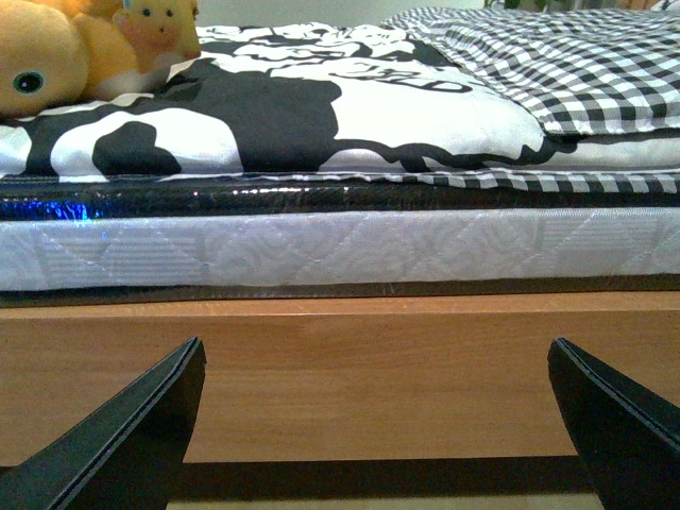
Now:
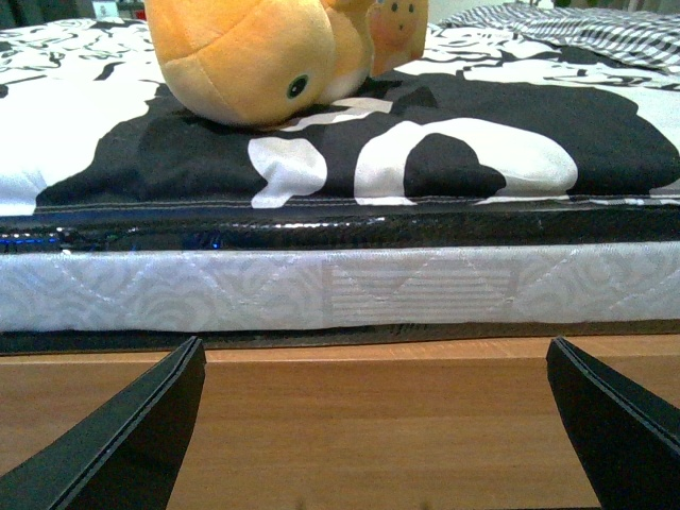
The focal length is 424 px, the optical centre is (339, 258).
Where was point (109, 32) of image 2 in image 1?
hidden
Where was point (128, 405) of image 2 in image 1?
on the gripper
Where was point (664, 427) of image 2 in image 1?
on the gripper
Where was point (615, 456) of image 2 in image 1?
on the gripper
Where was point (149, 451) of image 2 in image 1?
on the gripper
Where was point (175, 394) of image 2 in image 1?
on the gripper
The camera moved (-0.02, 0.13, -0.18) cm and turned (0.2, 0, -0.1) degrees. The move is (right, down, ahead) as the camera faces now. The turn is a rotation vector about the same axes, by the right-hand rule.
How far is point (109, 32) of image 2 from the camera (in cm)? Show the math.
Same point in image 1: hidden, so can't triangulate
Depth ≈ 89.6 cm
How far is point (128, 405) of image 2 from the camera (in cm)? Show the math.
Same point in image 1: it moves with the camera, so can't triangulate
Depth ≈ 7.4 cm
